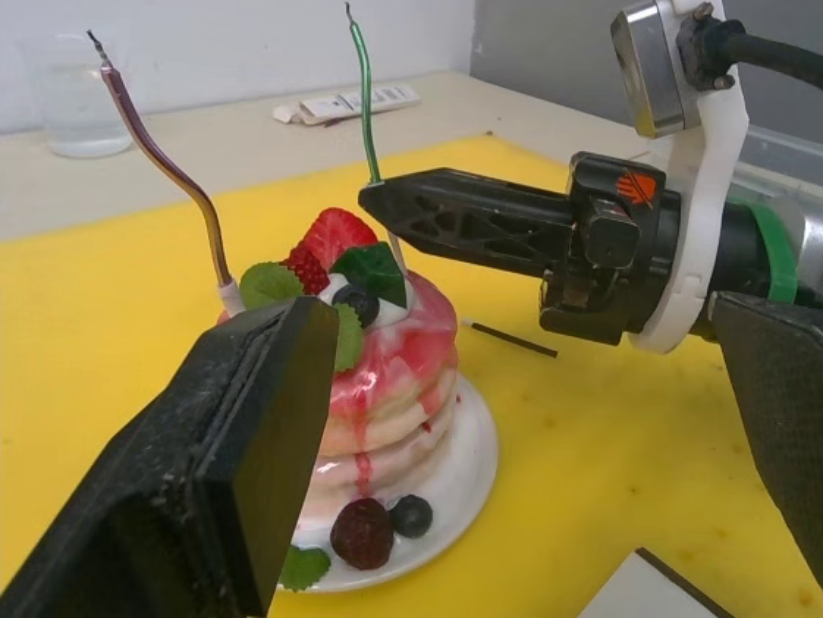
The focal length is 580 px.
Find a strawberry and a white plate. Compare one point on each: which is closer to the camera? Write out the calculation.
Strawberry: at (301, 262), depth: about 18.4 cm
White plate: at (458, 489), depth: about 20.5 cm
Compare the depths: 18.4 < 20.5
Answer: strawberry
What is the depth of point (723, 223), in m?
0.177
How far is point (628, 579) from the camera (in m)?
0.186
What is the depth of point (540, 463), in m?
0.232
